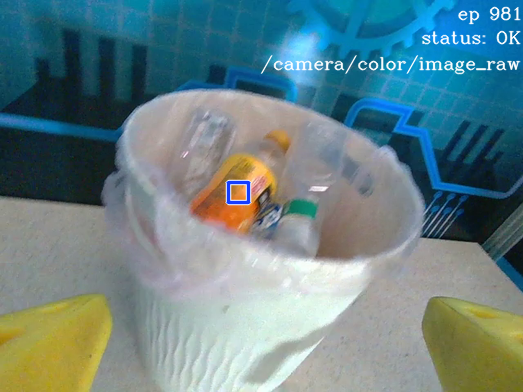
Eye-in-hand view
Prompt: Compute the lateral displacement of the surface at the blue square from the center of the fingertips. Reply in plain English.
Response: Probably 1.0 inches left.

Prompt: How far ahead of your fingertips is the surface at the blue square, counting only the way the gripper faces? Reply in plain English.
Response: 7.1 inches from the fingertips.

